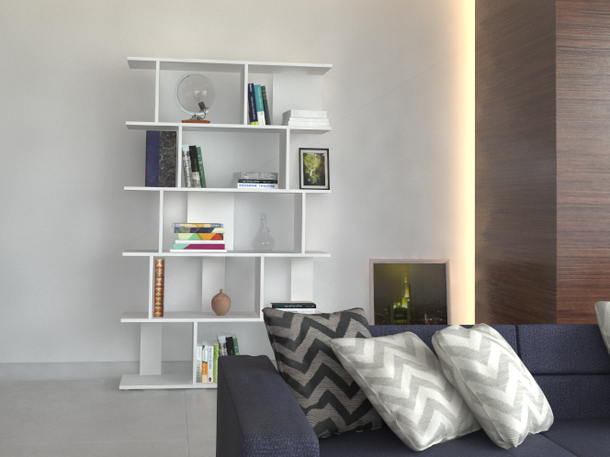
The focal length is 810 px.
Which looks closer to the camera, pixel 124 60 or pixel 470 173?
pixel 124 60

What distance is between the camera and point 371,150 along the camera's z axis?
4.93 m

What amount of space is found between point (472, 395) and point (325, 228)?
8.25 ft

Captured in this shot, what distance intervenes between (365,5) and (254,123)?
1061 mm

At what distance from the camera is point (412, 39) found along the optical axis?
4.95 meters

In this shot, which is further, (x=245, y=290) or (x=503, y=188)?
(x=245, y=290)

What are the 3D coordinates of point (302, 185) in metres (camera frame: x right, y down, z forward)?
(-0.01, -0.26, 4.82)

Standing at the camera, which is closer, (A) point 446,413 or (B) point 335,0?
(A) point 446,413

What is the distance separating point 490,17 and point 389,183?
1.14m

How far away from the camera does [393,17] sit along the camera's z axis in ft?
16.2

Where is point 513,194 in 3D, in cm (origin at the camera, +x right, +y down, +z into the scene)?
(111, -19, 436)

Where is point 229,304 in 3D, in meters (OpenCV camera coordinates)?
(-0.43, 0.42, 4.61)

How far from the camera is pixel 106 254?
4.69 meters

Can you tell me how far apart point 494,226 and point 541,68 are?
3.26 feet

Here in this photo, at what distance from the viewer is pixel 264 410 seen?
203 centimetres

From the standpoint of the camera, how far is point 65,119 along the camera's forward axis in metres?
4.63

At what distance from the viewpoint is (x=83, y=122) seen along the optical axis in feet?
15.2

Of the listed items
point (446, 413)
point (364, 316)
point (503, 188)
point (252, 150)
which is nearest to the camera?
point (446, 413)

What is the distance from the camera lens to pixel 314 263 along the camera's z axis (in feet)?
16.1

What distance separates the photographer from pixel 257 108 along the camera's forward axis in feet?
15.1

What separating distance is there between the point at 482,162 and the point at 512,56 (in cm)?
69

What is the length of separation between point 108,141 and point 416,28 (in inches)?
78.5

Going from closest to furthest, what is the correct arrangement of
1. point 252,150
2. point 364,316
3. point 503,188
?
1. point 364,316
2. point 503,188
3. point 252,150
